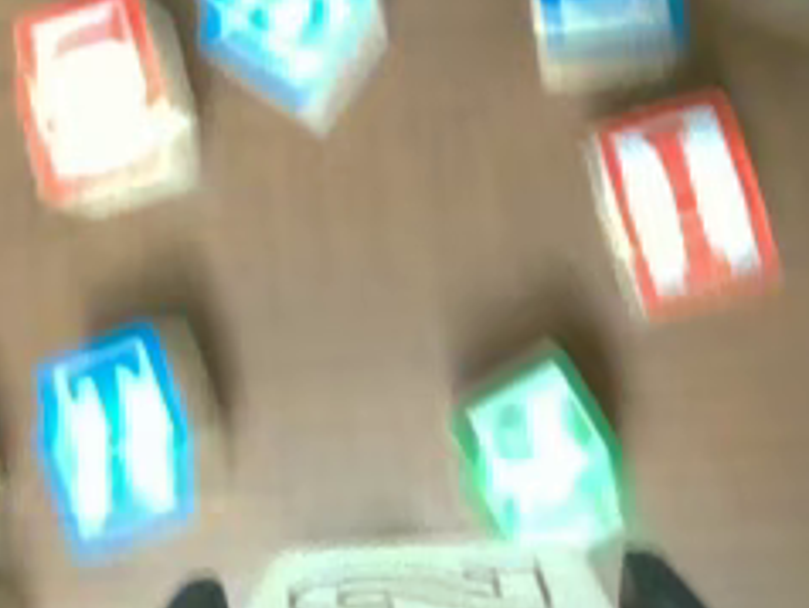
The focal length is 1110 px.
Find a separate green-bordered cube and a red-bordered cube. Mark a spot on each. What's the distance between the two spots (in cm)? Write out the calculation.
Separate green-bordered cube: pixel (535, 439), depth ≈ 23.7 cm
Red-bordered cube: pixel (664, 154), depth ≈ 23.6 cm
Offset in the image plane ≈ 6.7 cm
Depth offset = 23.7 - 23.6 = 0.1 cm
Distance = sqrt(offset in the image plane^2 + depth offset^2) = sqrt(6.7^2 + 0.1^2) = 6.7 cm
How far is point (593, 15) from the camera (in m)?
0.238
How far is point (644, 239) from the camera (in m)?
0.235
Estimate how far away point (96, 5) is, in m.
0.248
